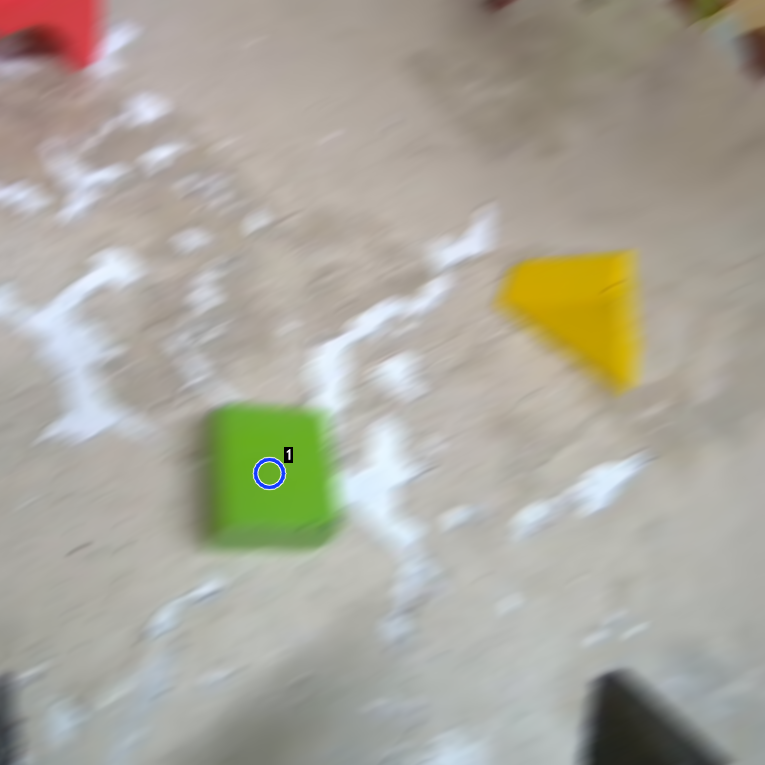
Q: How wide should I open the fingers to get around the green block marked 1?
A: roughly 3.2 cm
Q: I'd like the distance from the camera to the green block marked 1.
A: roughly 14.8 cm
